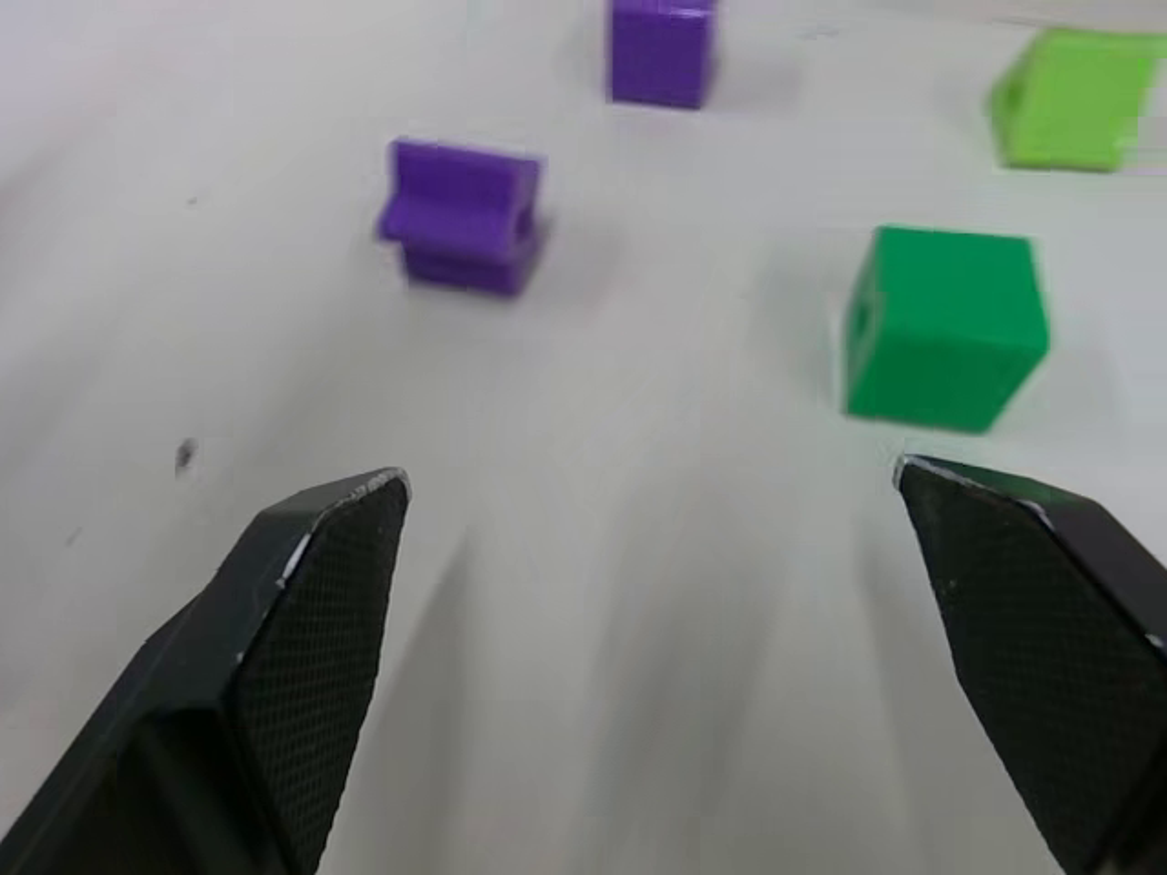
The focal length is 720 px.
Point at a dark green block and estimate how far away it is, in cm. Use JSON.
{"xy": [947, 327], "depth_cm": 12.5}
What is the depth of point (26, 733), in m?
0.115
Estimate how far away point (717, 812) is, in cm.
10.7
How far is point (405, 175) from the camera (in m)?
0.159
